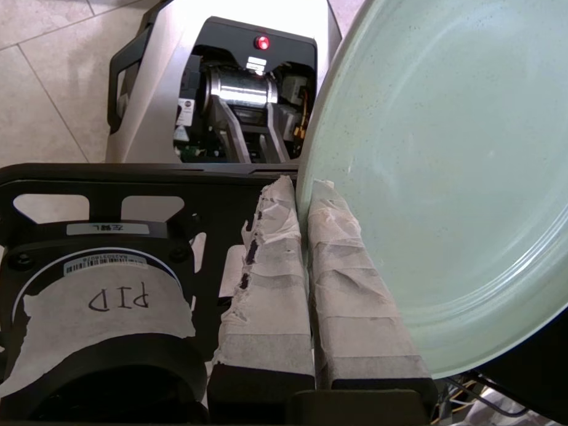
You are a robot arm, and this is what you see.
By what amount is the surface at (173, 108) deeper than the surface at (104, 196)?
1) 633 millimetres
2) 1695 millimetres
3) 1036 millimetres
1) 633 millimetres
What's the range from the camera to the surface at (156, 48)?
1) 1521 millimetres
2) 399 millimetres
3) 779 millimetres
3) 779 millimetres
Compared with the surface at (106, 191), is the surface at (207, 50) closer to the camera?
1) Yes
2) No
2) No
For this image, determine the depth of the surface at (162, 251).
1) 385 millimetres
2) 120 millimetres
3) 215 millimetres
3) 215 millimetres
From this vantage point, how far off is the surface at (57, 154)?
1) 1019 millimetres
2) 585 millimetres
1) 1019 millimetres
